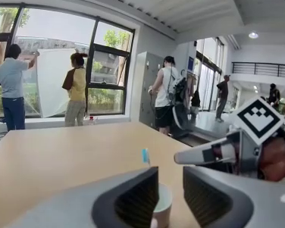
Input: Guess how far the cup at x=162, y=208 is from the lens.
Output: 16.5 cm
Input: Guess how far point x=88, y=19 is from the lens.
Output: 188.6 cm
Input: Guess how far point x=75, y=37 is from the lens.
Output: 189.0 cm
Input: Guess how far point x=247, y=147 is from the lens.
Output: 11.1 cm
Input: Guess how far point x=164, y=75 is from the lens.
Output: 160.5 cm
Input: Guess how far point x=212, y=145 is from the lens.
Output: 15.3 cm
